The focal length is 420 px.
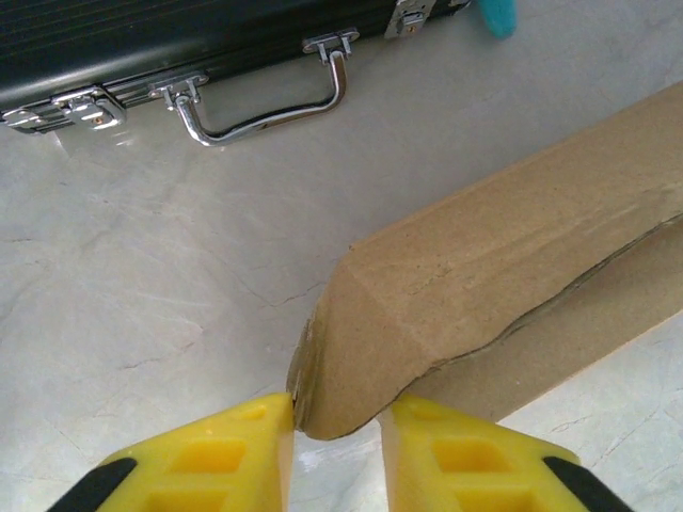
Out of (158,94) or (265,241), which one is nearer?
(158,94)

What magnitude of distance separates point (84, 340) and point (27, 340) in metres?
0.035

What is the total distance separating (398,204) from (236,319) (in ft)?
0.434

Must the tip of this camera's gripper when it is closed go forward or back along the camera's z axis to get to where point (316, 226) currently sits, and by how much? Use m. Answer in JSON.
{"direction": "forward", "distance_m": 0.186}

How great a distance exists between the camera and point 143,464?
65 mm

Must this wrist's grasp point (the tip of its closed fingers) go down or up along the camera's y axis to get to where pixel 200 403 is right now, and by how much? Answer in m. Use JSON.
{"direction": "down", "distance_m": 0.060}

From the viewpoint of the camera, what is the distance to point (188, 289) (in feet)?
0.887

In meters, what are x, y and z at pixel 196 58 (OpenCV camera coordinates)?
(-0.074, -0.106, 0.222)

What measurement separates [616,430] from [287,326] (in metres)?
0.249

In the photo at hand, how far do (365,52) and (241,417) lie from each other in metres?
0.267

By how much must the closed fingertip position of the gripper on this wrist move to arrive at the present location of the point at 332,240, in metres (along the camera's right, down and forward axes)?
(-0.003, -0.046, 0.187)

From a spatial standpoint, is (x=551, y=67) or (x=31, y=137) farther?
(x=551, y=67)

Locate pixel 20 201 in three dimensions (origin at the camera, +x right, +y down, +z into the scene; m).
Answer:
(-0.198, -0.035, 0.260)

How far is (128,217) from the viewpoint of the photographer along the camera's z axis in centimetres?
26.7

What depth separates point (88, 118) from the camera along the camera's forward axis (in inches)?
9.17

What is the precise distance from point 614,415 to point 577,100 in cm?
22.8

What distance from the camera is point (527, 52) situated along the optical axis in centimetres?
29.4

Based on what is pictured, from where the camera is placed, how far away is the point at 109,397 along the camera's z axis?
0.871ft

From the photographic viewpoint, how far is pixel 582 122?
0.298m

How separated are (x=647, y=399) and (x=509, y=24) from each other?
282mm

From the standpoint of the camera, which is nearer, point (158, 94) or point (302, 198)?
point (158, 94)

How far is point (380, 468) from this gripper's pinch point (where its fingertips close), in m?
0.221

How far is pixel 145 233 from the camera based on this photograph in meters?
0.268

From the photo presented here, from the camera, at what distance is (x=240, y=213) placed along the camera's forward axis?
0.898 feet

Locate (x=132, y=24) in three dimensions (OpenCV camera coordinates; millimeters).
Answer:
(-100, -115, 205)
